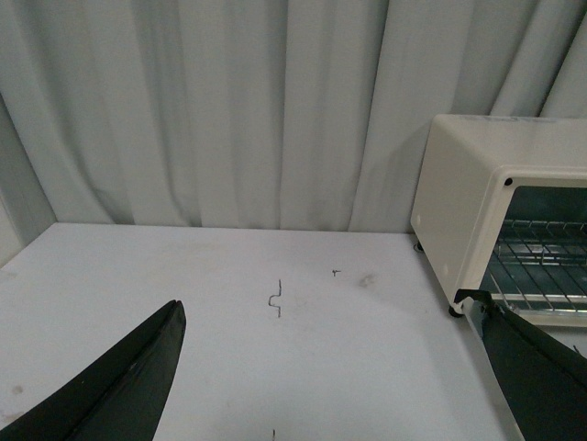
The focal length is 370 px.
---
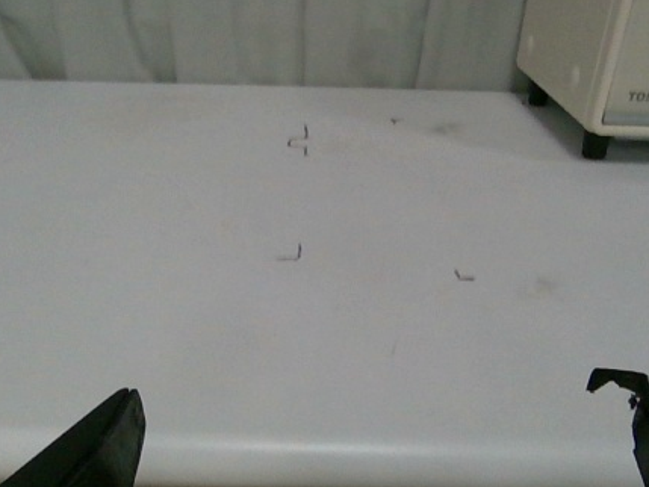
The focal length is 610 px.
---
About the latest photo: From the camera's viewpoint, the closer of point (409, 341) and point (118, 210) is point (409, 341).
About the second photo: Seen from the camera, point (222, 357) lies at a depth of 305 mm.
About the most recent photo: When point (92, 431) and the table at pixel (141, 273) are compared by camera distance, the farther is the table at pixel (141, 273).
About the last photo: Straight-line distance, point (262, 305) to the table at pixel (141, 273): 84 mm.
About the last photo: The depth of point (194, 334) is 321 mm.
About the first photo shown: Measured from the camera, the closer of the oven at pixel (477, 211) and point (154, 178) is the oven at pixel (477, 211).
